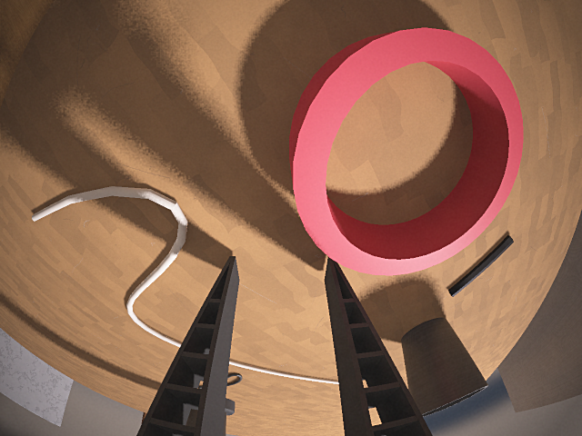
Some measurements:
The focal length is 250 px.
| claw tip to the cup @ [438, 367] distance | 14.7 cm. |
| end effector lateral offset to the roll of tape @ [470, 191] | Right: 8.7 cm. |
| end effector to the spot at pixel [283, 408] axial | 1.9 cm. |
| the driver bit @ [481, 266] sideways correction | Right: 14.0 cm. |
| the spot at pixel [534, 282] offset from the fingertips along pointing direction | 1.4 cm. |
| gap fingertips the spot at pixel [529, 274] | 25.8 cm. |
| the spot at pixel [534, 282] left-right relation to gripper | Right. |
